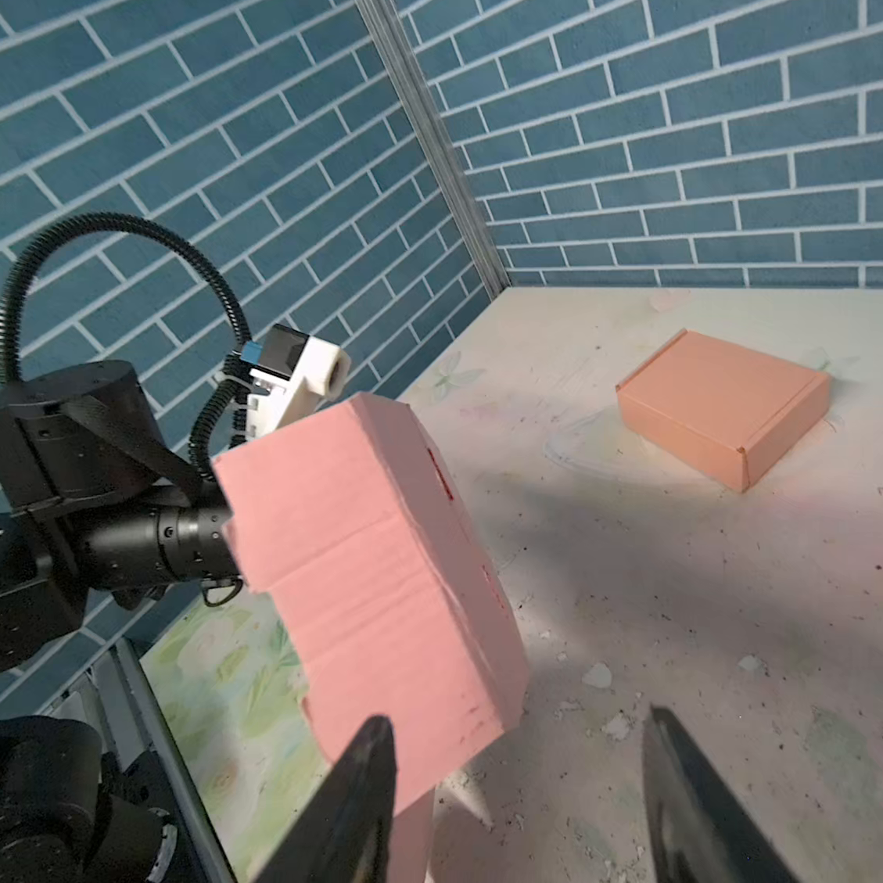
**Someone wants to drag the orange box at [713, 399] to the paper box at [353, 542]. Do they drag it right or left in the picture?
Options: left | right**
left

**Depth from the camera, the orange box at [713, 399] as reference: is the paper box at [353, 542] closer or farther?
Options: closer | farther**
closer

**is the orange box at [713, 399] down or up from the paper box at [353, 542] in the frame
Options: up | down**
up

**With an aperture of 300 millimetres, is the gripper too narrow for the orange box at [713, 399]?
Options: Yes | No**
No

